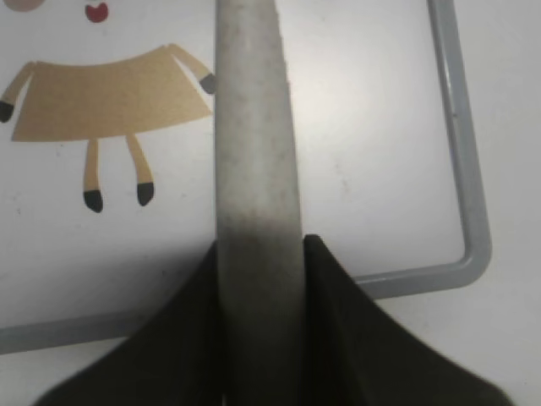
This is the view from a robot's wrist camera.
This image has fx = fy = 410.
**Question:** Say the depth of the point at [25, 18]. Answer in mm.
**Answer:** That's 133 millimetres.

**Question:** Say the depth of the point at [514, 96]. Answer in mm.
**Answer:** That's 133 millimetres.

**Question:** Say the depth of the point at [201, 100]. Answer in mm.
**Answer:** That's 132 millimetres.

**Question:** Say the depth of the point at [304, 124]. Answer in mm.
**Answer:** That's 131 millimetres.

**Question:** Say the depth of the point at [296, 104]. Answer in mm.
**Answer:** That's 131 millimetres.

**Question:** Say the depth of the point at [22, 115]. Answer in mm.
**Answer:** That's 133 millimetres.

